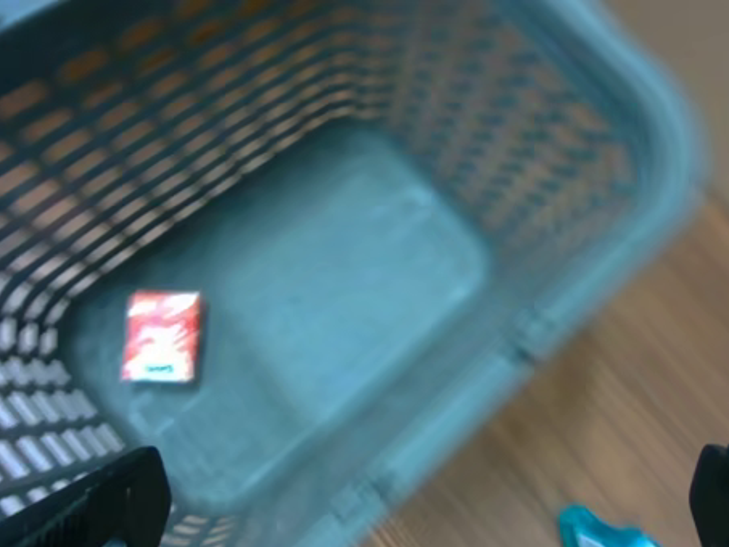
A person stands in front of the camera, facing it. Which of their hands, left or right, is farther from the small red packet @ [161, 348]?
Left
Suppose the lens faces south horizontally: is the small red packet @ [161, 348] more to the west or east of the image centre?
East
